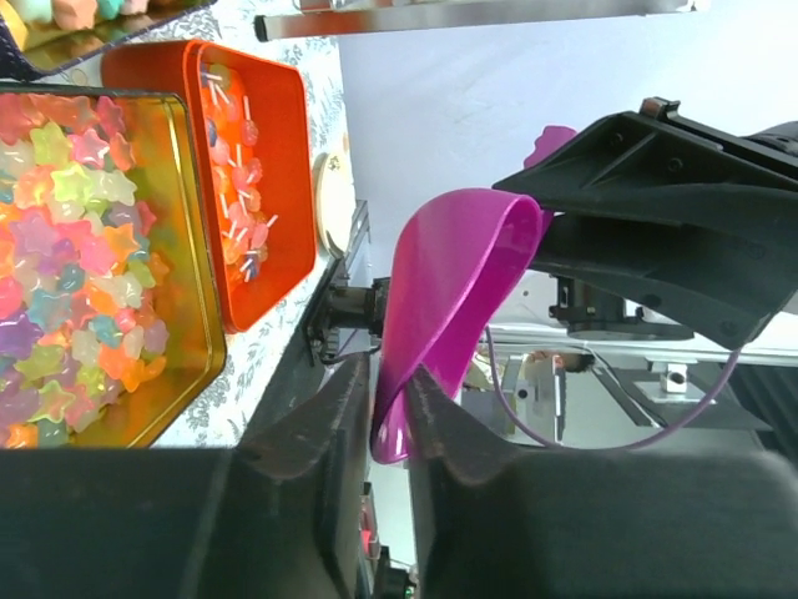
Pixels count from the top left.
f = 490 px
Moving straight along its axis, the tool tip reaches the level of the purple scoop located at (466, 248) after 1.0 inches.
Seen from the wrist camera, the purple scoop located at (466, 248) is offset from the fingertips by 1.0 inches right.
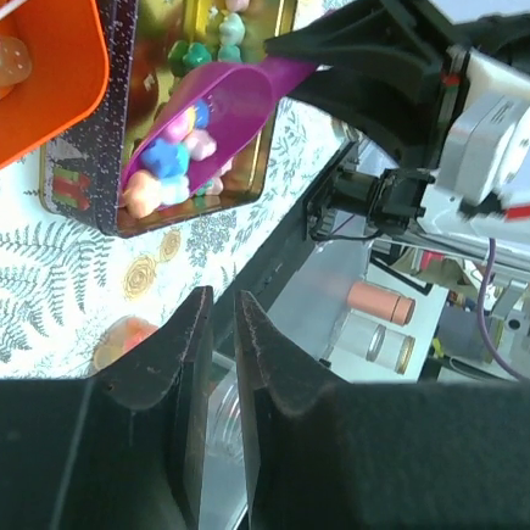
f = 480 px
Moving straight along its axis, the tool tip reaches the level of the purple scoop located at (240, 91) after 7.3 inches.
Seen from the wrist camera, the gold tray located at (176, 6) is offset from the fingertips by 1.3 inches left.
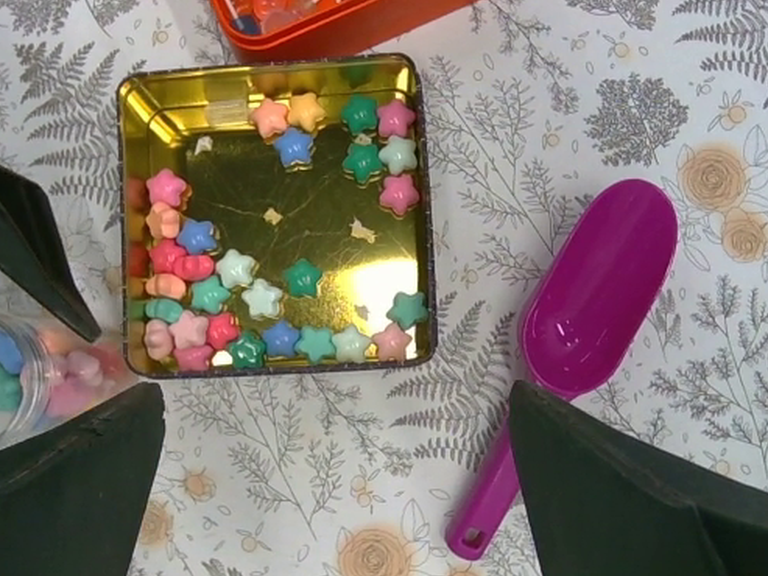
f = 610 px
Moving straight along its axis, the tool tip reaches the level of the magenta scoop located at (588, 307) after 5.7 inches.
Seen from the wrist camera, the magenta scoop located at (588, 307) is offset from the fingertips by 5.5 inches right.
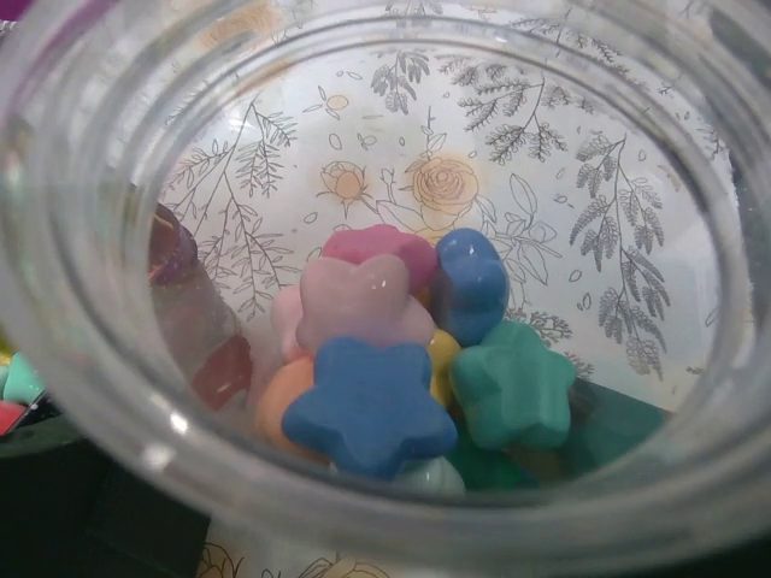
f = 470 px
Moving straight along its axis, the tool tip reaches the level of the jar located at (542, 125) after 4.0 inches.
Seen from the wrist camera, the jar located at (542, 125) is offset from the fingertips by 2.8 inches right.
